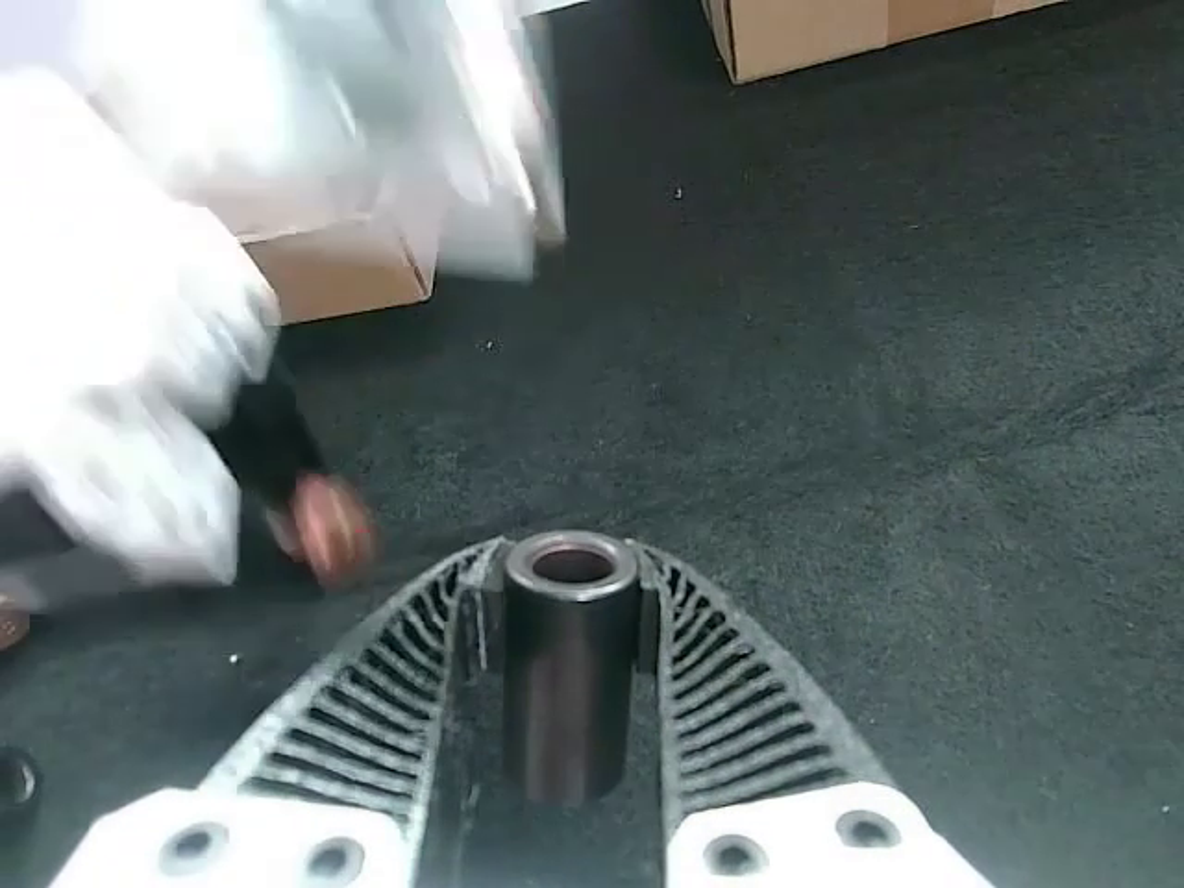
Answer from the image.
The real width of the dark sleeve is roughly 0.019 metres.
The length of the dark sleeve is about 0.042 metres.
